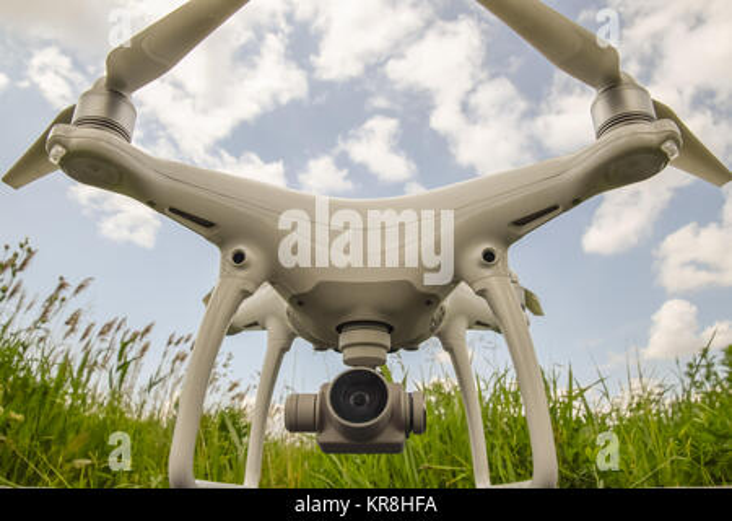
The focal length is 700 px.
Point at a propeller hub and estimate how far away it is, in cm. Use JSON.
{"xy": [622, 106], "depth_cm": 34.5}
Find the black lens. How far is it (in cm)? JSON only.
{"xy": [358, 396], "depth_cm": 34.0}
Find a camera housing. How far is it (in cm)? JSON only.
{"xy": [358, 414], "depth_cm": 33.6}
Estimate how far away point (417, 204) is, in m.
0.36
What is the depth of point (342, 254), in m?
0.36
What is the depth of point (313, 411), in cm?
34.0
